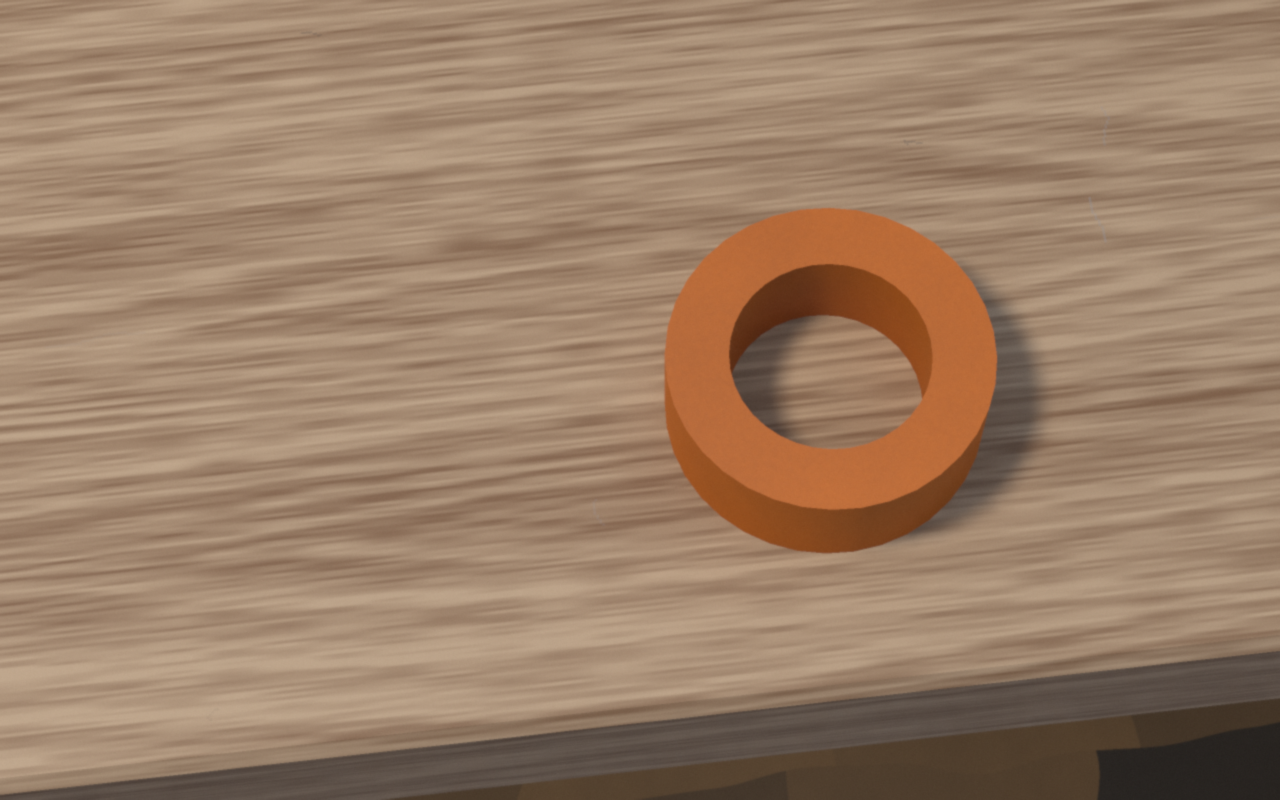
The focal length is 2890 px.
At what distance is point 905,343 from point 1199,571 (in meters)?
0.060

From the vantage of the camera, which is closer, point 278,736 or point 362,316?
point 278,736

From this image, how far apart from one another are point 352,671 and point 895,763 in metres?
0.907

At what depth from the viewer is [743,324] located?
1.520 feet

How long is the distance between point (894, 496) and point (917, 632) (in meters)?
0.025

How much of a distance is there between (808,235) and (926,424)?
0.037 metres

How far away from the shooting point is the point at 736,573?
45.9 cm

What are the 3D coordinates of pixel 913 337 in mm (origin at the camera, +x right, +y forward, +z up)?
(44, 465, 10)

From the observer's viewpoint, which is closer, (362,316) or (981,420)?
(981,420)

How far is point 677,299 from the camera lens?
0.457 m

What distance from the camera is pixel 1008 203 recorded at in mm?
485

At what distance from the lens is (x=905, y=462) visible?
1.463 ft

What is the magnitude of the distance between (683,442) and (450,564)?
0.138 feet

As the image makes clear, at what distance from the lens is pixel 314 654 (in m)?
0.454

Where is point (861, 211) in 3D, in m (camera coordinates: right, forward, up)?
(0.036, 0.464, 0.030)

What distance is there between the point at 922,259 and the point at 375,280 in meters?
0.091

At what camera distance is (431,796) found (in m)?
1.331

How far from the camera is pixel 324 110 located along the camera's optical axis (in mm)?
493

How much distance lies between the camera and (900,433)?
0.448 meters

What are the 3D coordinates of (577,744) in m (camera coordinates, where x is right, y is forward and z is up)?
(-0.010, 0.458, -0.055)
